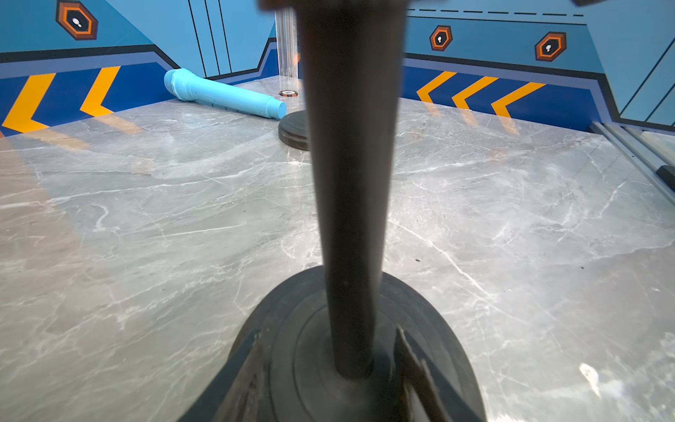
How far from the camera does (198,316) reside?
0.437ft

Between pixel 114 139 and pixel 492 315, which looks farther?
pixel 114 139

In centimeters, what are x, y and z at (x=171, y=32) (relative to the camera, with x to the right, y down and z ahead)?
(-30.2, -31.0, 44.7)

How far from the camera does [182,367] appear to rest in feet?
0.375

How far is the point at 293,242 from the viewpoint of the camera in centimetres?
18.0

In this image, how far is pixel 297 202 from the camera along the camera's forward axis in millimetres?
219

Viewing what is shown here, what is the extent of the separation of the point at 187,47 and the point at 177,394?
1.896 ft

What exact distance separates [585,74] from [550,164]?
11.39 inches

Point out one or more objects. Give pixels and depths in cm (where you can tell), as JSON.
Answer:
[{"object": "light blue microphone", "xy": [223, 94], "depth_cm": 39.0}, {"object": "black pole", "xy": [348, 189]}]

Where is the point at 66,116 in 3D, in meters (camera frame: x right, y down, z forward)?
(-0.403, -0.129, 0.359)

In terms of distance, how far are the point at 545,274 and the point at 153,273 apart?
0.881 ft

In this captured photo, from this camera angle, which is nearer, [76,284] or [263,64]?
[76,284]

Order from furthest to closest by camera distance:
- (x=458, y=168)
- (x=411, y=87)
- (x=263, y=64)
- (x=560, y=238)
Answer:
(x=263, y=64) > (x=411, y=87) > (x=458, y=168) > (x=560, y=238)

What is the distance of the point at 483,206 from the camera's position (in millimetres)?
228

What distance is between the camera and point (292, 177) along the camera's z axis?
0.252m

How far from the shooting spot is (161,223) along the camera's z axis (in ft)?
0.619

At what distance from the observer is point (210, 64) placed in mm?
534

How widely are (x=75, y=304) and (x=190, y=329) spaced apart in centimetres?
7.2
